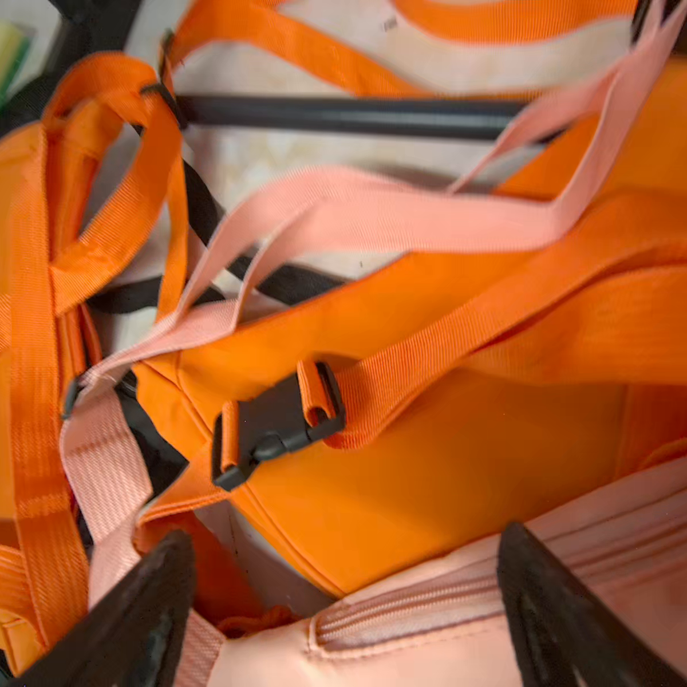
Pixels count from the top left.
Prompt: You're trying to reach the black buckle. Move left or right?
Response: left

